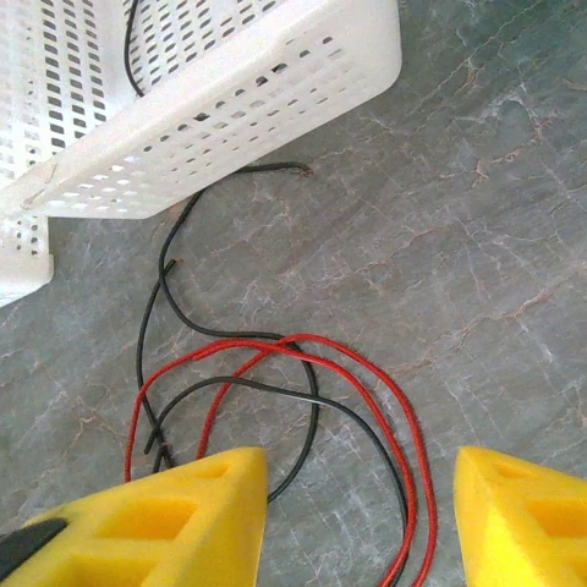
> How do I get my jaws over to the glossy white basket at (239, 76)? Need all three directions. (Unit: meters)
0.042 to the left, 0.067 up, 0.111 forward
